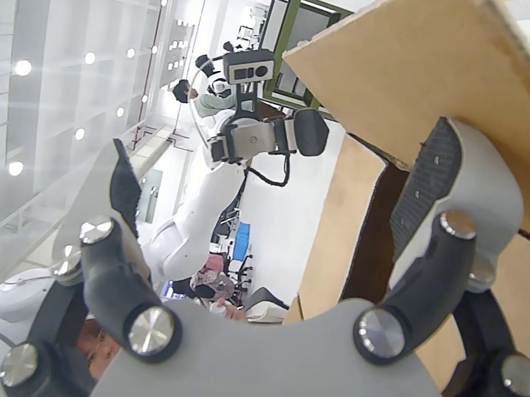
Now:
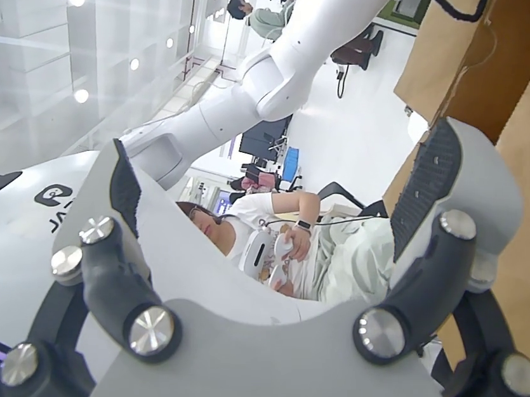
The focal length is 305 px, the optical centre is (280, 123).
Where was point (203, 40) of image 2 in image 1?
[156, 110]
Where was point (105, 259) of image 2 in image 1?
on the gripper
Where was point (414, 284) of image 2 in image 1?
on the gripper
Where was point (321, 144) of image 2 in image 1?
[271, 220]
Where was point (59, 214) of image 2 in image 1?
out of view
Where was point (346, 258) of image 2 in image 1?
hidden
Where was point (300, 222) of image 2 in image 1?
hidden
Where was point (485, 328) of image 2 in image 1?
on the gripper
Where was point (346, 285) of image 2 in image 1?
out of view
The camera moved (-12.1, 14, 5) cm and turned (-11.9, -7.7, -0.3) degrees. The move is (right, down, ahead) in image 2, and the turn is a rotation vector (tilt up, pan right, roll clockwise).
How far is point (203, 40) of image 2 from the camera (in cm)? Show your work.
Match in image 1: (156, 110)
Lens distortion: small
Without the rotation = (156, 110) rotated by (11.9, 7.7, 0.3) degrees = (199, 46)
Shift in y = 46 - 40 = 6 px, too small to triangulate
Estimated depth ≈ 722.8 cm
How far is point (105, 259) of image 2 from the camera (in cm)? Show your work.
Match in image 1: it moves with the camera, so can't triangulate
Estimated depth ≈ 7.1 cm
